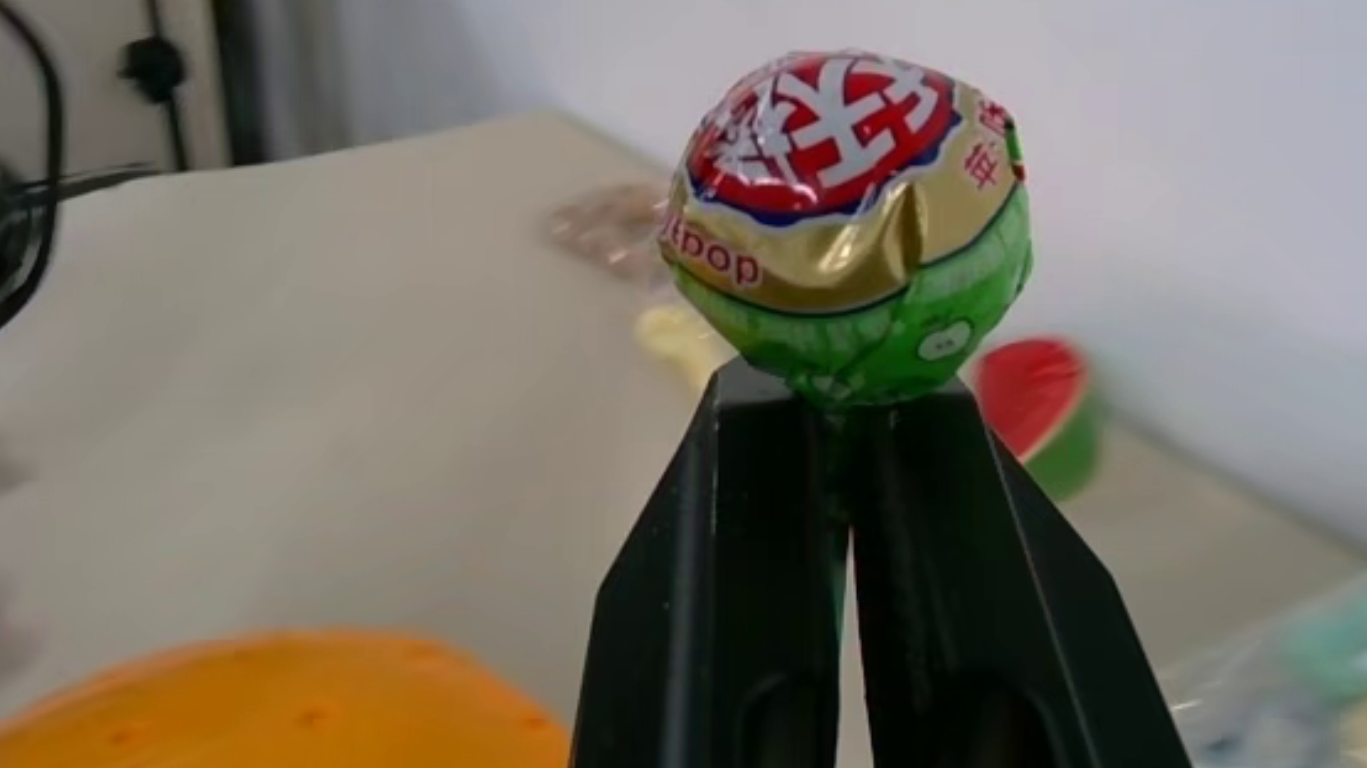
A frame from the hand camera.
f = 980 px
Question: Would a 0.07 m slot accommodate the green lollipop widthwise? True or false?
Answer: True

